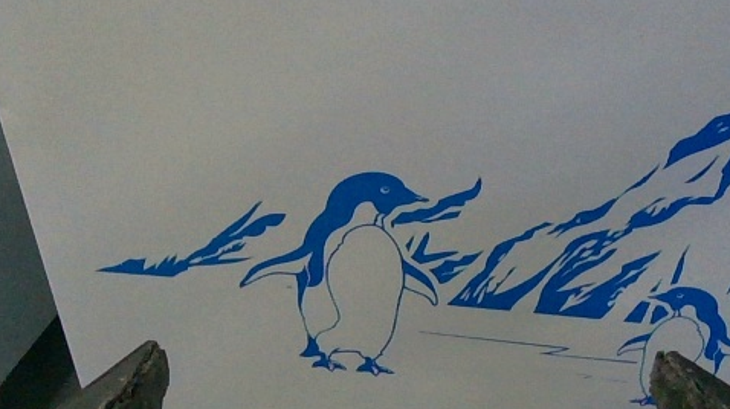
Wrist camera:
The white chest fridge at 371,63: offset from the fingertips, in the hand frame? Answer in m. Leave out the unit. Positive means right and up and forward. Answer: (-0.001, +0.004, +0.191)
